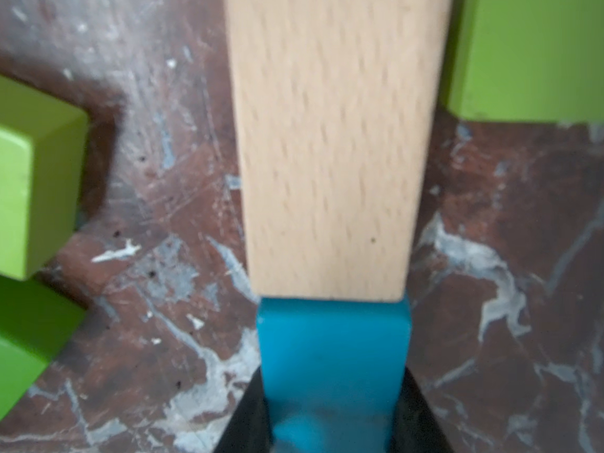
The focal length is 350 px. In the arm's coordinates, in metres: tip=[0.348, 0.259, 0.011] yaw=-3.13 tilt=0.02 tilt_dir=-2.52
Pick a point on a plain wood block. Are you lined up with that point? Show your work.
Plain wood block: at (338, 88)
Where the gripper would land: (331, 378)
Error right in the picture ≈ 0.001 m
Error up in the picture ≈ 0.076 m
Picture right, in the arm's axes = (cos(yaw), sin(yaw)) = (cos(-3.13), sin(-3.13)) = (-1.000, -0.012)
Picture up, in the arm's axes = (-sin(yaw), cos(yaw)) = (0.012, -1.000)
Move = error right · picture right + error up · picture up = 0.001 · (-1.000, -0.012) + 0.076 · (0.012, -1.000) = (0.000, -0.076) m
New position = tip + move = (0.348, 0.259) + (0.000, -0.076) = (0.348, 0.183) m
Length of the move = √(0.000² + (-0.076)²) = 0.076 m
Lined up (within 0.02 m)? 0.076 ≥ 0.02, so no
